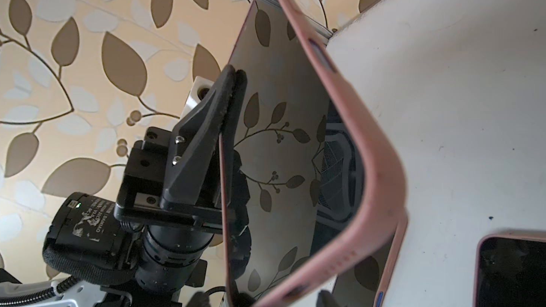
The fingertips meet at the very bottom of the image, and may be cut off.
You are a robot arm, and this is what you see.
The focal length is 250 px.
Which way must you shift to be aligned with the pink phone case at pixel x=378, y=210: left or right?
Looks like right.
